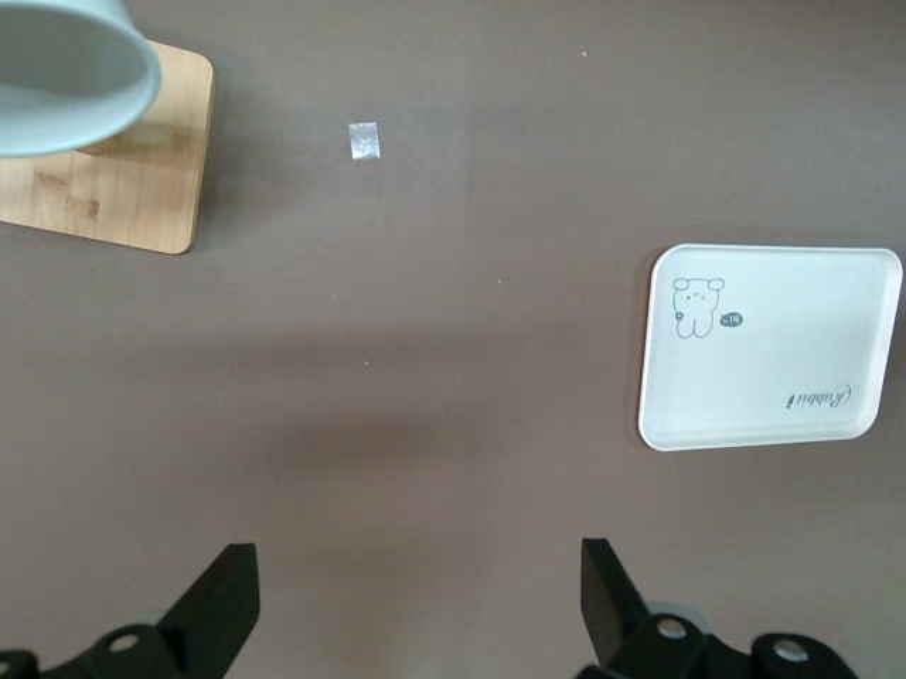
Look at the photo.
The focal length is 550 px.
[request] how much to nudge the hand left or right for the small pale scrap
I need it in cm.
[reply] Left 7.1 cm
[request] How much does the wrist need to advance for the fingertips to be even with the small pale scrap, in cm?
[reply] Approximately 32.6 cm
[request] Lining up with the wooden block — what's the left/right and up/down move for the gripper, in cm?
[reply] Left 25.4 cm, up 16.2 cm
[request] Ignoring left-right and up-down, how far ahead of the fingers along the tool axis is the wooden block, in cm?
[reply] Approximately 28.6 cm
[request] Should the gripper go up or down in the onboard camera view so it's aimed squarely at the small pale scrap?
[reply] Up
